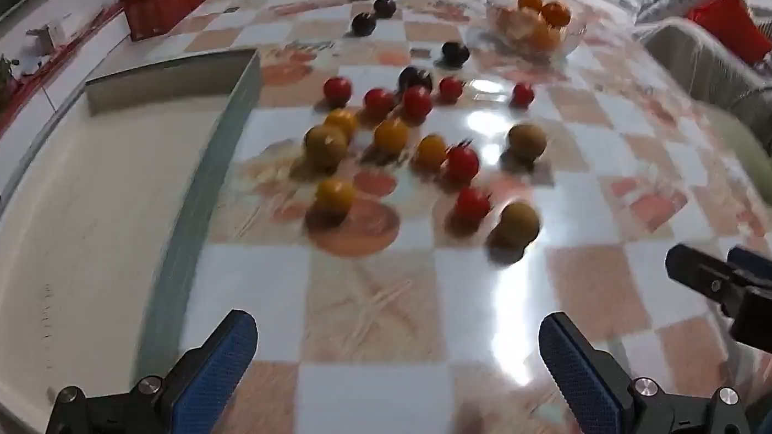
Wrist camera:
Query: Treating the picture as a map oriented with north at the top, which is further south: the yellow fruit @ (x=336, y=196) or the red tomato @ (x=336, y=89)? Return JSON.
Result: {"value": "the yellow fruit"}
Query: Suppose the gripper picks items starting from the bottom of the frame and working up. Which of the yellow fruit @ (x=336, y=196) or the red tomato @ (x=336, y=89) does it pick first? Return JSON.
Result: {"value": "the yellow fruit"}
